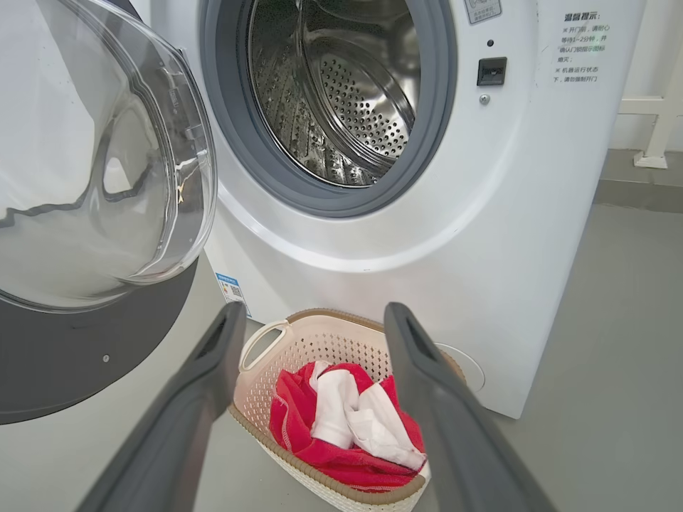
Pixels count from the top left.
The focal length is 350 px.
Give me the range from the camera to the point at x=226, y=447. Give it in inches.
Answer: ~22.3 in
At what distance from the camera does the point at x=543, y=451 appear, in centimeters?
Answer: ~52.6 cm
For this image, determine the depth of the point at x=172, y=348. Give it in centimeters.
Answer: ~79.5 cm
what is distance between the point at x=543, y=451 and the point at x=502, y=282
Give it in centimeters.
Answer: ~30.0 cm
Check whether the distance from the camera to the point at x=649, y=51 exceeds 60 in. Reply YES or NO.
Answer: NO
